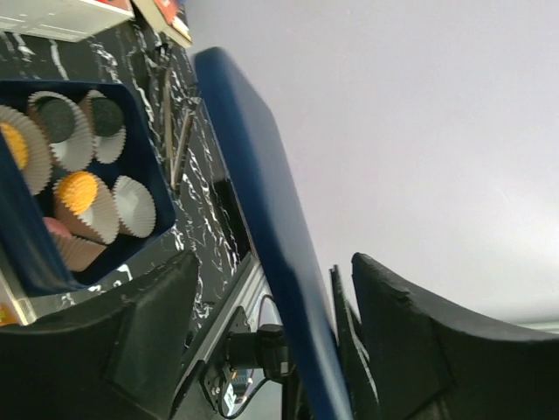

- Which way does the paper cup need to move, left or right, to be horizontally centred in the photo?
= right
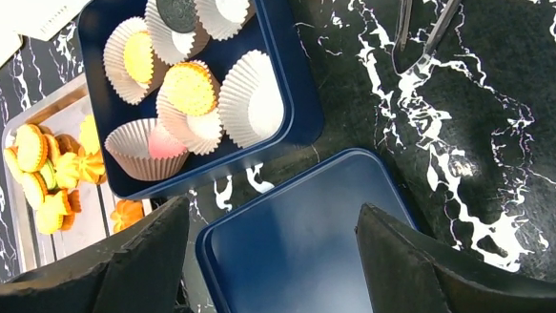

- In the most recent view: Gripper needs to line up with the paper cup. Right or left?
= left
